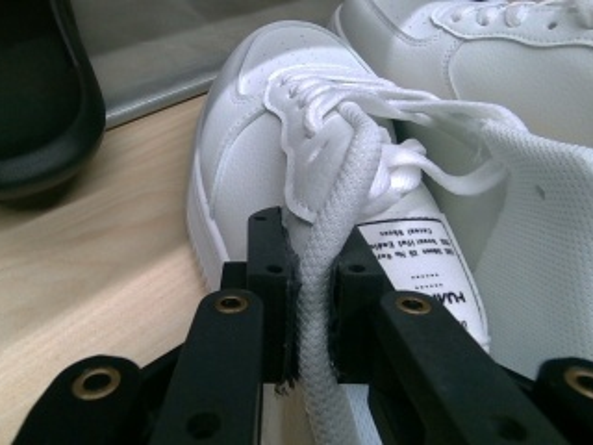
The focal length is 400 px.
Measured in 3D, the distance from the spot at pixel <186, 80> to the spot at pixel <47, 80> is 3.3 inches.
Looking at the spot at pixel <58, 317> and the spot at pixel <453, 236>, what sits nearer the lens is the spot at pixel <453, 236>.
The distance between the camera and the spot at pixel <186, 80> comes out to 9.9 inches.
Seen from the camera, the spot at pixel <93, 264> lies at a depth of 7.0 inches.
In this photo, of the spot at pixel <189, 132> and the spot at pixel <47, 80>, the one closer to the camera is the spot at pixel <47, 80>.
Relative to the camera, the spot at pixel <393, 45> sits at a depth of 9.1 inches.
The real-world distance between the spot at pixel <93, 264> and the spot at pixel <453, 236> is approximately 5.9 inches.
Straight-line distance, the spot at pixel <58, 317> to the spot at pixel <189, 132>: 5.0 inches.
